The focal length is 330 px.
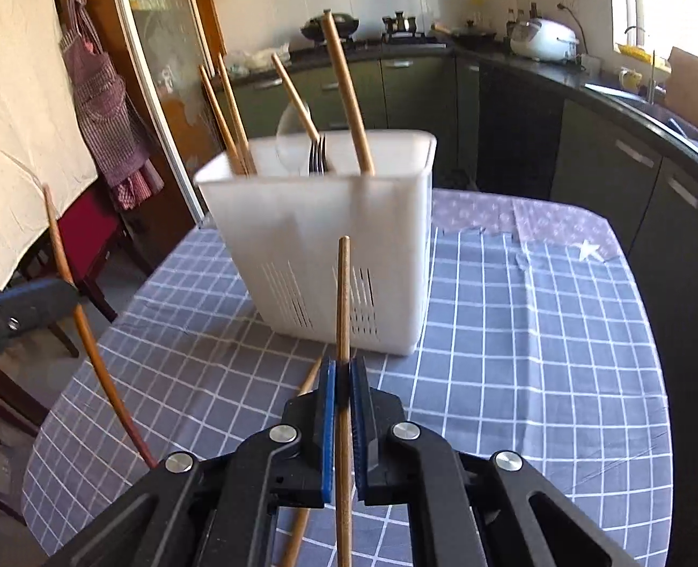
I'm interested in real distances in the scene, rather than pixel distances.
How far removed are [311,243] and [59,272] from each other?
144mm

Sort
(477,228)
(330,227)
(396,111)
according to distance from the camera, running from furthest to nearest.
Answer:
(396,111)
(477,228)
(330,227)

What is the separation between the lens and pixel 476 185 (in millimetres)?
1645

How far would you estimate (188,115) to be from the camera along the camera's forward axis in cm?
120.8

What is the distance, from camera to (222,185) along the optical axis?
0.178 m

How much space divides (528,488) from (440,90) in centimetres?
185.6

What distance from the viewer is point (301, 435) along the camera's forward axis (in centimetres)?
8.0

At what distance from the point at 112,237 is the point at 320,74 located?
126.0 cm

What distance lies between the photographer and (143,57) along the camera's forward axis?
2.568ft

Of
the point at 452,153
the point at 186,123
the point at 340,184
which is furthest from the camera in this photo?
the point at 452,153

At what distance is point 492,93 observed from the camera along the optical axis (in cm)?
114.4

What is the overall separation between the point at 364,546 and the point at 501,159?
147.9 cm

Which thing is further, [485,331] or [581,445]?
[485,331]

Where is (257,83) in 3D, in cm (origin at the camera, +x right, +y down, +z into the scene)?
(-45.1, -100.9, 139.6)

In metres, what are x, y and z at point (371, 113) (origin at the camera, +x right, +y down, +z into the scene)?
(0.125, -0.896, 1.584)

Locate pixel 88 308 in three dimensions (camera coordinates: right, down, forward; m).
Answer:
(-1.532, 0.138, 1.498)

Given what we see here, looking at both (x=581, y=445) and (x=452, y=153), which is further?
(x=452, y=153)

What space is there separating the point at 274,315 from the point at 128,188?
1.284m

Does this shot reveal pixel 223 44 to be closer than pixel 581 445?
No

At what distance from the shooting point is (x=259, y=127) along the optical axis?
5.164 feet

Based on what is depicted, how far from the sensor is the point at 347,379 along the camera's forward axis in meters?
0.114

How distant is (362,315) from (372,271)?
4.7 cm

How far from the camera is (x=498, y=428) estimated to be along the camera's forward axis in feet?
0.665
